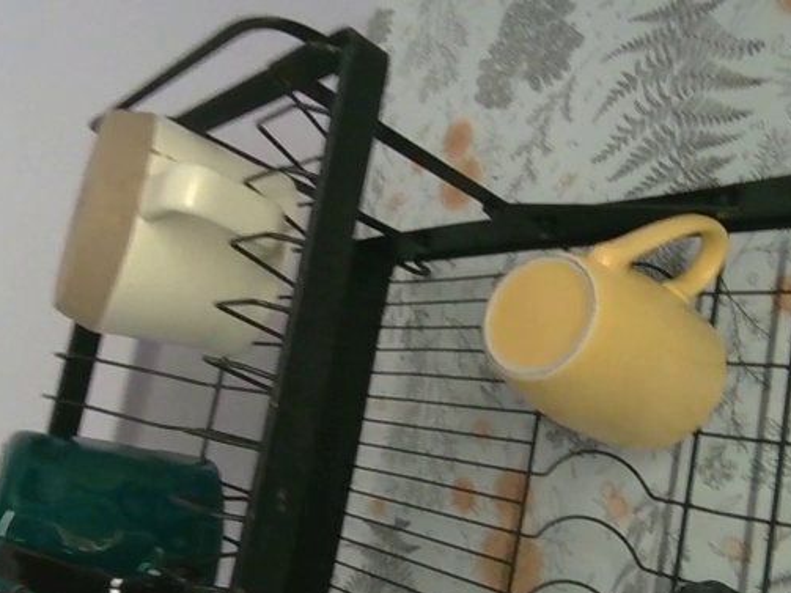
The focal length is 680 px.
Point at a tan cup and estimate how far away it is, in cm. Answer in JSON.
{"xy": [606, 349], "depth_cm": 27.4}
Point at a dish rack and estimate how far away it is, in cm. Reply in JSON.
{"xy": [299, 381], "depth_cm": 21.5}
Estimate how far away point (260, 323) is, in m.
0.282
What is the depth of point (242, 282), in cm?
26.8
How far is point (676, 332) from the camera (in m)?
0.295
